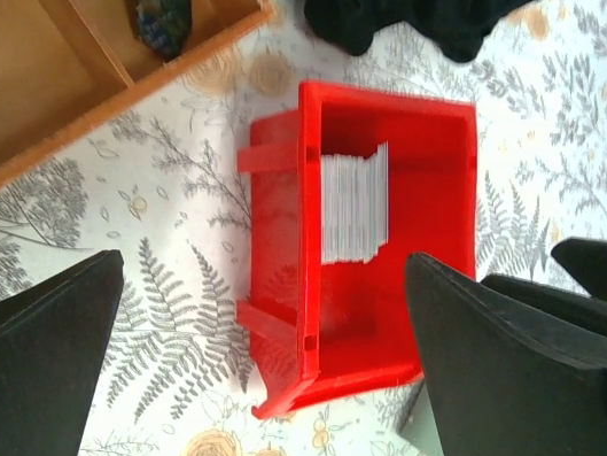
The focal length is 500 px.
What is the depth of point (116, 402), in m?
0.266
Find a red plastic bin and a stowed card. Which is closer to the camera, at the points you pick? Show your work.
Red plastic bin: at (341, 364), depth ≈ 29.8 cm
Stowed card: at (355, 175), depth ≈ 25.5 cm
Comparison: 25.5 < 29.8
Answer: stowed card
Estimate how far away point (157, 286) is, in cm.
27.6
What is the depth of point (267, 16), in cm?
25.3
